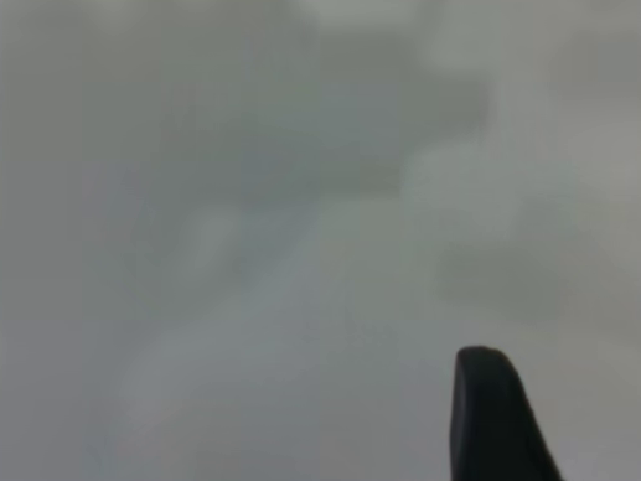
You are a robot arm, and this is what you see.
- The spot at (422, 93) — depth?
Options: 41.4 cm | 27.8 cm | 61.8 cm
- 27.8 cm
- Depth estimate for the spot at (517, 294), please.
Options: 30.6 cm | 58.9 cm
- 30.6 cm
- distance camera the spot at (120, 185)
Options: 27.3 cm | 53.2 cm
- 27.3 cm
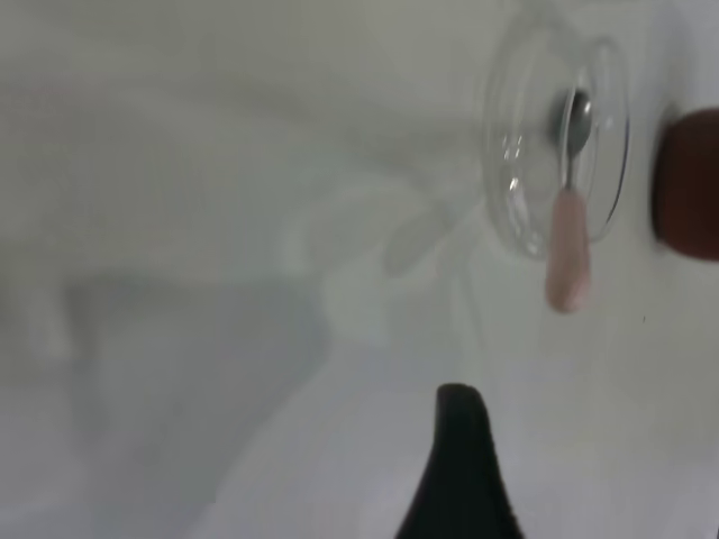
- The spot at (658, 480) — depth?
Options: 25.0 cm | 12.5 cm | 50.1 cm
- 50.1 cm
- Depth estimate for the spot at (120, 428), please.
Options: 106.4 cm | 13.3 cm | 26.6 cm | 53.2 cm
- 13.3 cm
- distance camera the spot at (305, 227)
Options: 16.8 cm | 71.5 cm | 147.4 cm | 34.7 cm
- 16.8 cm
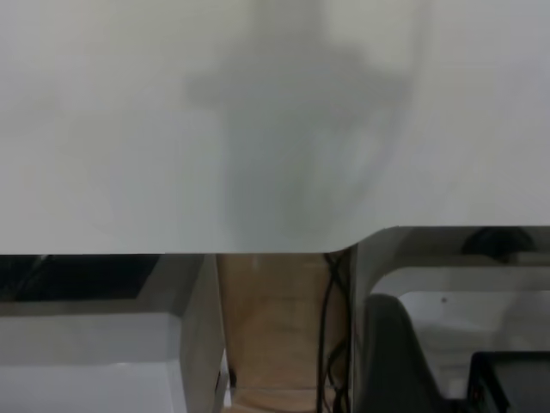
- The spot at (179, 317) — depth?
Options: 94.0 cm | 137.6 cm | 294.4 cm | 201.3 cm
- 94.0 cm
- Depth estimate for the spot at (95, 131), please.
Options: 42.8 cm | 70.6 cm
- 42.8 cm
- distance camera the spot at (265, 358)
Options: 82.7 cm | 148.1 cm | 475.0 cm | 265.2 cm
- 148.1 cm
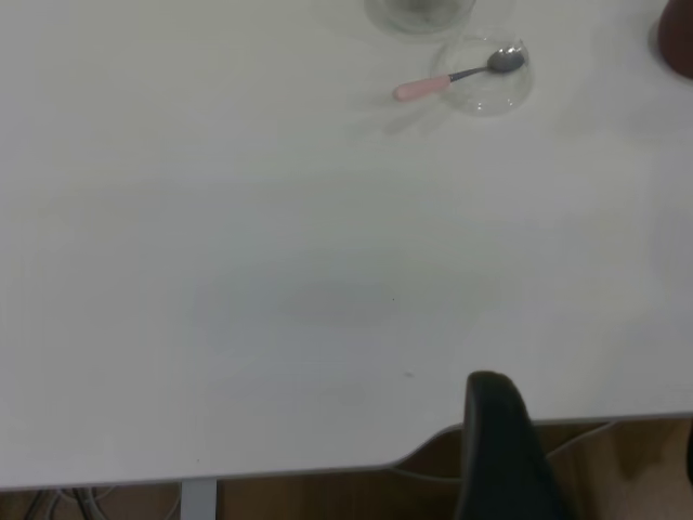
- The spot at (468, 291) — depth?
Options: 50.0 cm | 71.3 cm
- 50.0 cm
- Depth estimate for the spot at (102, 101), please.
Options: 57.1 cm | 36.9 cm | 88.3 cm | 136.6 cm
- 57.1 cm
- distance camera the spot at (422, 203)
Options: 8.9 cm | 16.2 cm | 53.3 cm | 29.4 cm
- 53.3 cm
